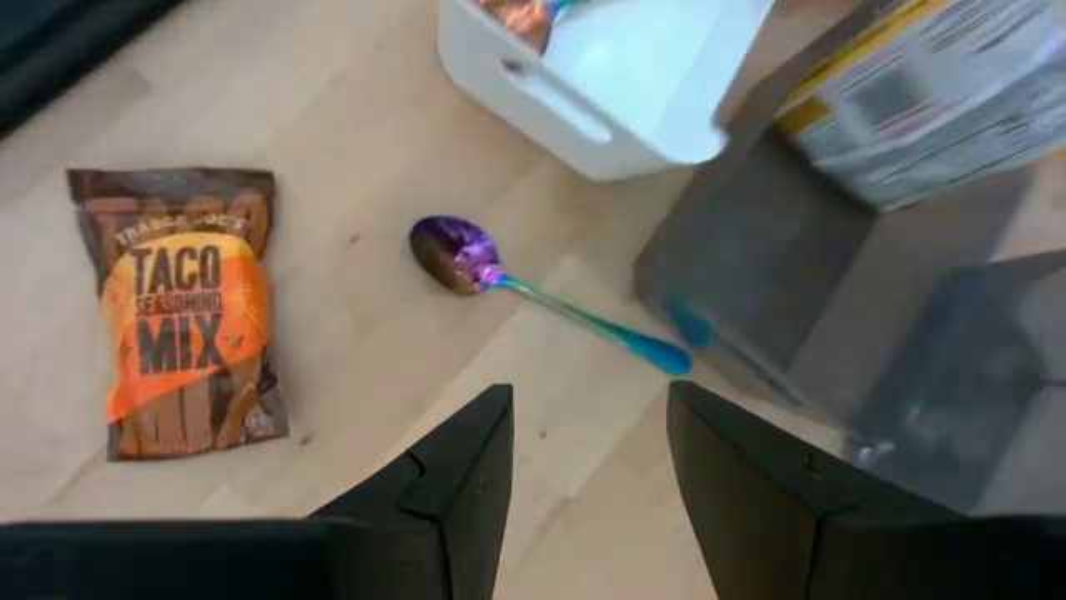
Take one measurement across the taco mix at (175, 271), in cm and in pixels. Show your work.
Actual span ~ 12.2 cm
Edges: (170, 169), (186, 455)
Span in pixels = sqrt((186 - 170)**2 + (455 - 169)**2) = 286 px
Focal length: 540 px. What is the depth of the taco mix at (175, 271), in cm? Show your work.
Depth = focal length * actual span / span in pixels = 540 * 12.2 / 286 = 23.0 cm
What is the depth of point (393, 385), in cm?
26.6
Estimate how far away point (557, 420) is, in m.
0.291
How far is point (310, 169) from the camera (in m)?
0.255
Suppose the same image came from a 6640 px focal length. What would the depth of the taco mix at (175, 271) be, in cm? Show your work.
Depth = focal length * actual span / span in pixels = 6640 * 12.2 / 286 = 283.2 cm
